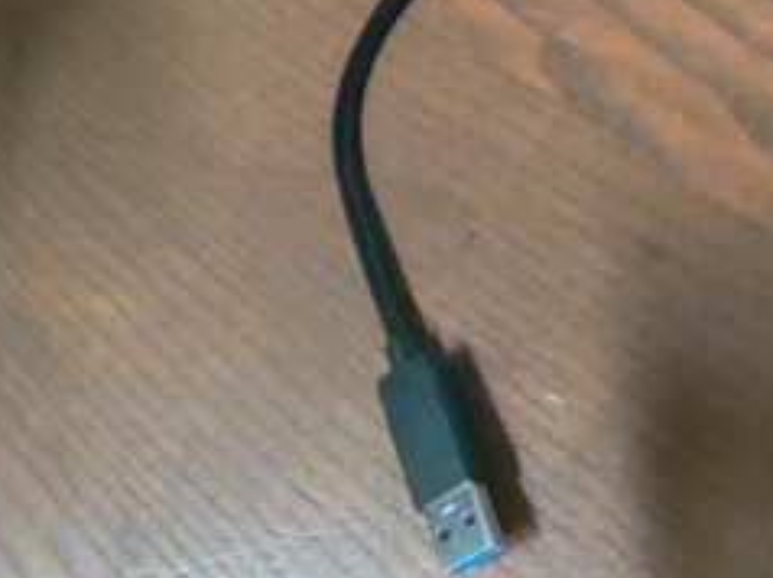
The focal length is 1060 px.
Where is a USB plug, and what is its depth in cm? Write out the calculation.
Pixel: (420, 384)
Edge pixels: (409, 355), (470, 567)
Apparent size = √((470 − 409)² + (567 − 355)²) = 221 px
Physical size ≈ 4.0 cm
Depth = focal length × physical size ÷ apparent size = 1060 × 4.0 ÷ 221 = 19.2 cm
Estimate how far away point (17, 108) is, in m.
0.26
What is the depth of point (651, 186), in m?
0.21
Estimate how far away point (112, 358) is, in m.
0.23
